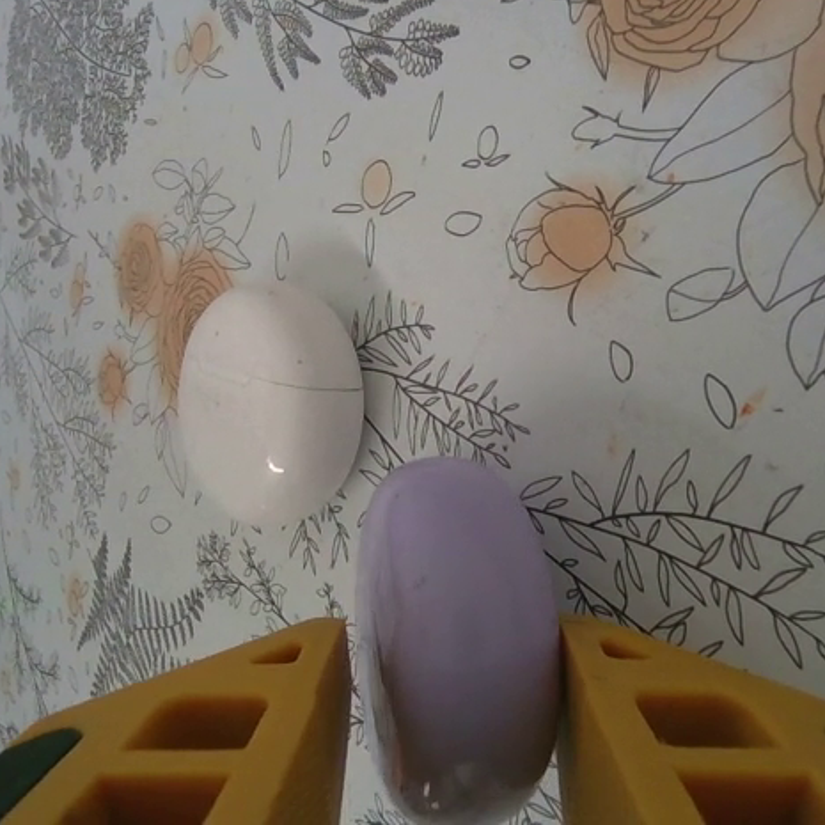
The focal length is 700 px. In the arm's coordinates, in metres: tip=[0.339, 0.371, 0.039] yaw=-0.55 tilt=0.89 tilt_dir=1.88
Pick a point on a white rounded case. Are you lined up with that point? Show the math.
White rounded case: pixel (270, 403)
Where the gripper would land, going straight down: (451, 652)
Offset right in the image ≈ -0.045 m
Offset up in the image ≈ 0.036 m
Image right, in the arm's axes = (cos(yaw), sin(yaw)) = (cos(-0.55), sin(-0.55)) = (0.853, -0.523)
Image up, in the arm's axes = (-sin(yaw), cos(yaw)) = (0.523, 0.853)
Move = offset right × image right + offset up × image up = -0.045 × (0.853, -0.523) + 0.036 × (0.523, 0.853) = (-0.020, 0.054) m
New position = tip + move = (0.339, 0.371) + (-0.020, 0.054) = (0.319, 0.425) m
Length of the move = √((-0.020)² + 0.054²) = 0.058 m
Lined up (within 0.02 m)? 0.058 ≥ 0.02, so no
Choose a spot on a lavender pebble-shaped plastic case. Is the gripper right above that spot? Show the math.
Lavender pebble-shaped plastic case: pixel (460, 577)
Where the gripper would land, going straight down: (451, 652)
Offset right in the image ≈ 0.005 m
Offset up in the image ≈ 0.011 m
Image right, in the arm's axes = (cos(yaw), sin(yaw)) = (cos(-0.55), sin(-0.55)) = (0.853, -0.523)
Image up, in the arm's axes = (-sin(yaw), cos(yaw)) = (0.523, 0.853)
Move = offset right × image right + offset up × image up = 0.005 × (0.853, -0.523) + 0.011 × (0.523, 0.853) = (0.010, 0.007) m
New position = tip + move = (0.339, 0.371) + (0.010, 0.007) = (0.349, 0.378) m
Length of the move = √(0.010² + 0.007²) = 0.012 m
Lined up (within 0.02 m)? 0.012 < 0.02, so yes
